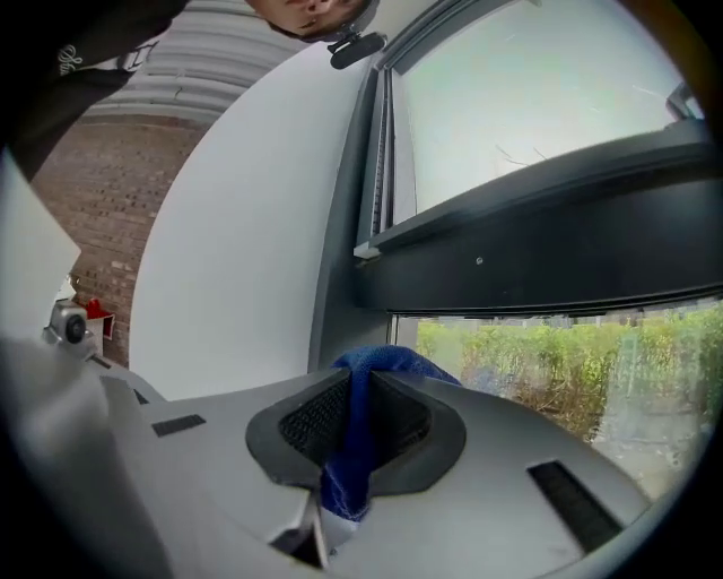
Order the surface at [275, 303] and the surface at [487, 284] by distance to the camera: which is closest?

The surface at [487, 284] is in front.

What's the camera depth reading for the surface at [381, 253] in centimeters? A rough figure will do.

Close to 22 centimetres.

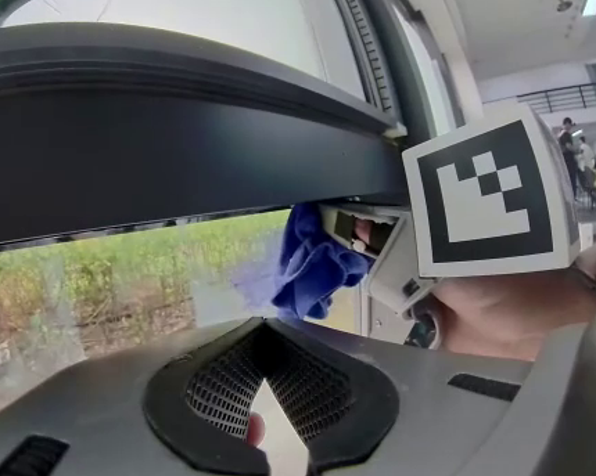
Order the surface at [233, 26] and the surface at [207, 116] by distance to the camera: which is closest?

The surface at [207, 116] is in front.

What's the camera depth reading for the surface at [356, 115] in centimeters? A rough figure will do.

Close to 19 centimetres.

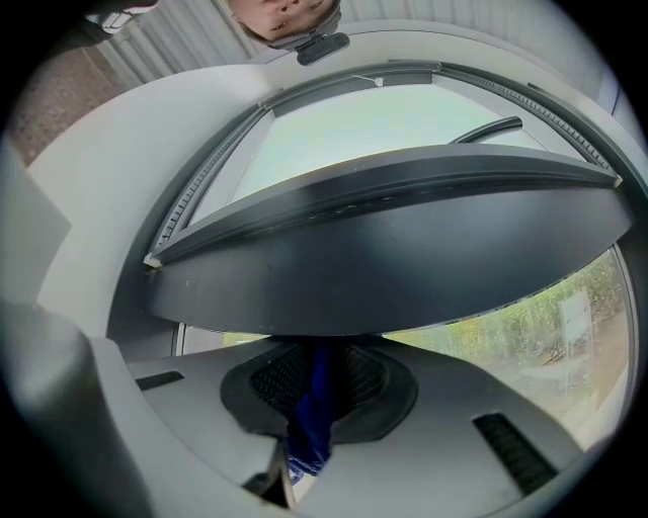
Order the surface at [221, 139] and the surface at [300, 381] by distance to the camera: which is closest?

The surface at [300, 381] is in front.

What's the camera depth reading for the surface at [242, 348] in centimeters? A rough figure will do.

Close to 7 centimetres.

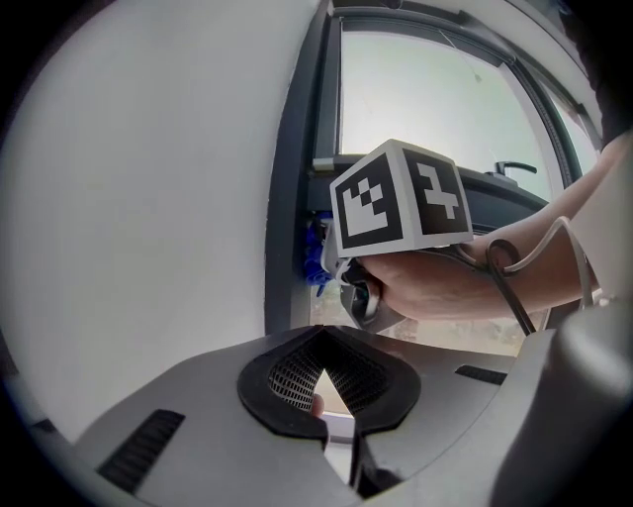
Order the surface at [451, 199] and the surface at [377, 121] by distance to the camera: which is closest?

The surface at [451, 199] is in front.

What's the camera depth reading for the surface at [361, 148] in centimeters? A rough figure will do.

Close to 28 centimetres.

